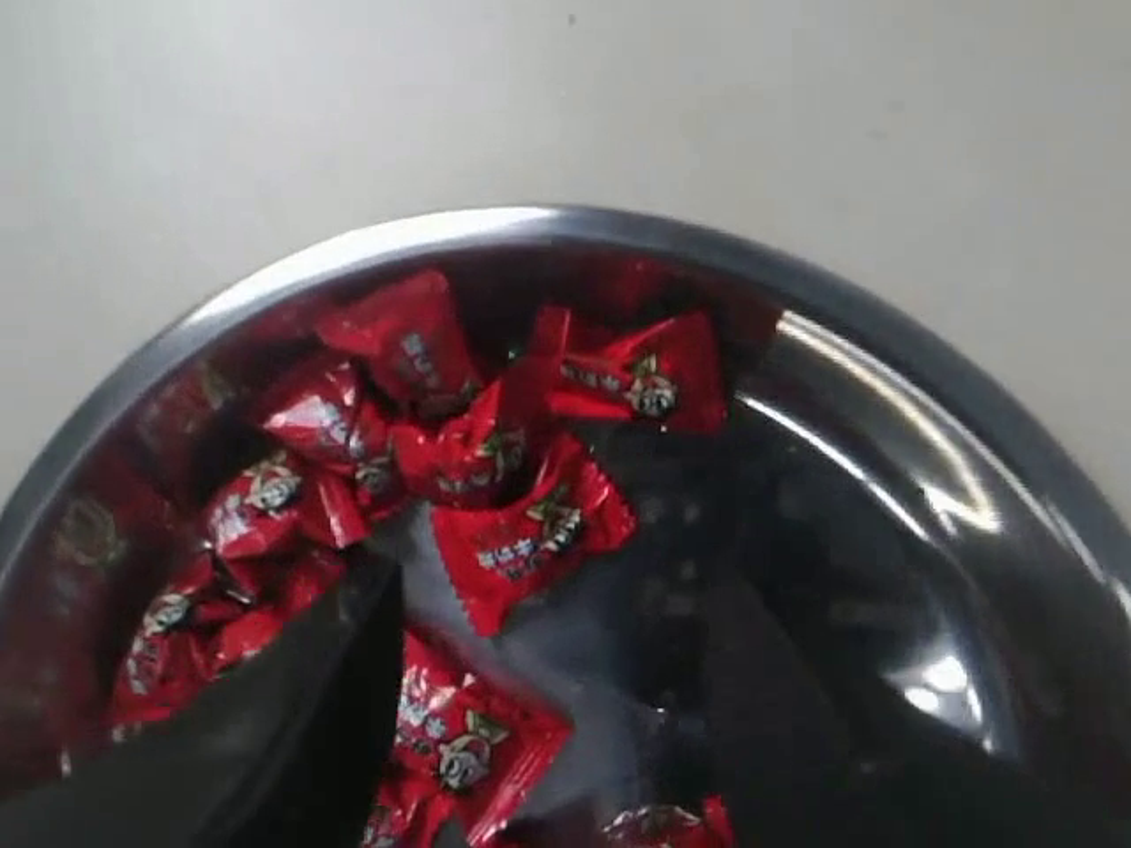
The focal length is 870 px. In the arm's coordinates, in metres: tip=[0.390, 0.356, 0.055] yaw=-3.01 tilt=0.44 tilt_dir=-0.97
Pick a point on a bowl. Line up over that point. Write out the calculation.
Bowl: pixel (531, 221)
Where the gripper would land: (617, 552)
Offset right in the image ≈ -0.014 m
Offset up in the image ≈ 0.064 m
Image right, in the arm's axes = (cos(yaw), sin(yaw)) = (cos(-3.01), sin(-3.01)) = (-0.991, -0.131)
Image up, in the arm's axes = (-sin(yaw), cos(yaw)) = (0.131, -0.991)
Move = offset right · image right + offset up · image up = -0.014 · (-0.991, -0.131) + 0.064 · (0.131, -0.991) = (0.022, -0.062) m
New position = tip + move = (0.390, 0.356) + (0.022, -0.062) = (0.412, 0.294) m
Length of the move = √(0.022² + (-0.062)²) = 0.066 m
Lined up already (within 0.02 m)? 0.066 ≥ 0.02, so no
